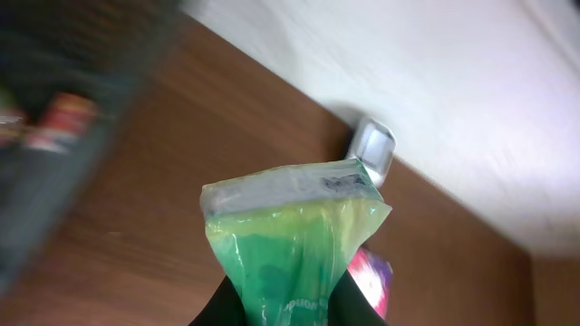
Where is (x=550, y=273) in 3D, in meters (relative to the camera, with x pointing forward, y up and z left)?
(0.906, -0.344, -0.808)

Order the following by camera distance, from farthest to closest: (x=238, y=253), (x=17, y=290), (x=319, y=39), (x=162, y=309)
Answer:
(x=319, y=39) > (x=162, y=309) > (x=17, y=290) > (x=238, y=253)

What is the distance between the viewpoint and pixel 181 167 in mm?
463

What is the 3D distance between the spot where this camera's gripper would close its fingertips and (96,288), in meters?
0.389

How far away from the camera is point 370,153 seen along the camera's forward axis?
1.925ft

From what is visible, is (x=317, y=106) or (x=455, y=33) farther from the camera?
(x=317, y=106)

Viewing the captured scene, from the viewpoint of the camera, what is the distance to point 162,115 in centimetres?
46.8

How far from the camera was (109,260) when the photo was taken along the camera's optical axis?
384 mm

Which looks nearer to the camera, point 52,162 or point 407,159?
point 52,162

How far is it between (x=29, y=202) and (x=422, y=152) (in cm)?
71.5

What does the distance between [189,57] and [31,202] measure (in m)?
0.319

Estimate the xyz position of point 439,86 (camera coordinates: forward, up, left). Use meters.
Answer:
(0.517, 0.136, -0.262)

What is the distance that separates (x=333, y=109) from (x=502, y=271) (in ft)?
2.357

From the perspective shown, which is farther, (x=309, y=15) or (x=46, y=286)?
(x=309, y=15)

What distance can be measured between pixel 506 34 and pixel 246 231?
0.499 metres

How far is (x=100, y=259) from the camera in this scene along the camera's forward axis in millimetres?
379

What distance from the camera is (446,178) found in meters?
0.762

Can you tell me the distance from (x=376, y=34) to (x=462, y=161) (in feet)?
1.294

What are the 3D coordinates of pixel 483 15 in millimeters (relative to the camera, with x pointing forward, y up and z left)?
(393, 199, -260)

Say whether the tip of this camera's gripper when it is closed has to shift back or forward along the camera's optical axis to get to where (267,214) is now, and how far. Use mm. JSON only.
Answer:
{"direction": "back", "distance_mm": 28}

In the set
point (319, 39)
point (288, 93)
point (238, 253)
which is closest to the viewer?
point (238, 253)

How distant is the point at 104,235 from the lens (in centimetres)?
38.8

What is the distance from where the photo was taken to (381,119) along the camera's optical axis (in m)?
0.639

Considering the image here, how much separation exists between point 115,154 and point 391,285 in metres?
0.578

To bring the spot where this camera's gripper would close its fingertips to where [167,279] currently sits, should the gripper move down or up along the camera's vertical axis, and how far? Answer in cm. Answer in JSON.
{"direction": "down", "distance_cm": 13.0}

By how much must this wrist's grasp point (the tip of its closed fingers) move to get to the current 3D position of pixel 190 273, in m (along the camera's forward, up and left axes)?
(0.336, -0.129, 0.146)

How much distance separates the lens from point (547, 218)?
780 mm
